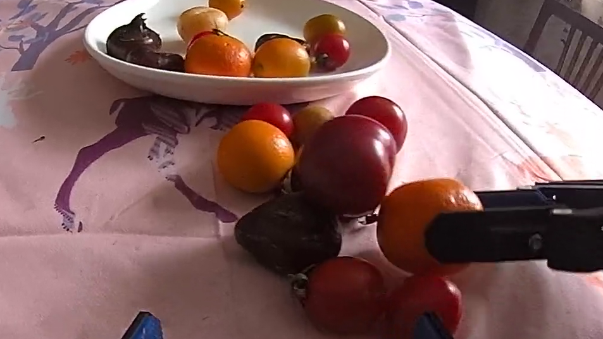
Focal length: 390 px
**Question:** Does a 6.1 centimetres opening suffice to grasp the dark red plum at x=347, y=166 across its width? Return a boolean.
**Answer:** True

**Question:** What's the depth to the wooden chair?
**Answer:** 73.6 centimetres.

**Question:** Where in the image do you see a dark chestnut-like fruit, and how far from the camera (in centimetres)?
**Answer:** x=288, y=235, 15.0 centimetres

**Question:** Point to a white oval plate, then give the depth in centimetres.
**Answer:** x=165, y=80, 21.2 centimetres

